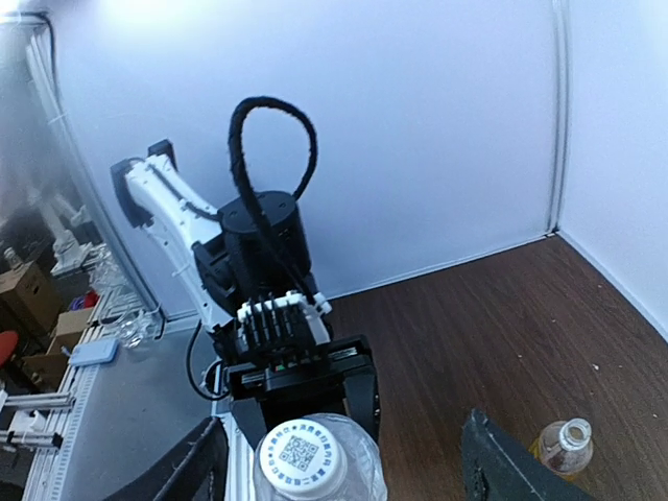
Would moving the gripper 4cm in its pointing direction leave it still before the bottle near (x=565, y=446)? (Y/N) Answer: Y
